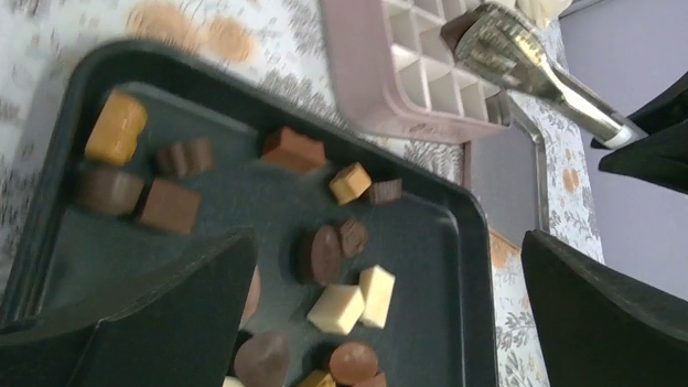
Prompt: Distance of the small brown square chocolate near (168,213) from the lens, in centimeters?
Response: 21.6

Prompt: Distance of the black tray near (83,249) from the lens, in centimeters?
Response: 20.2

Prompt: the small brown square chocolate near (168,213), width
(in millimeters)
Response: 24

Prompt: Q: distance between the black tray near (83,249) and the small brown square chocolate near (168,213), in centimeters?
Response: 3.7

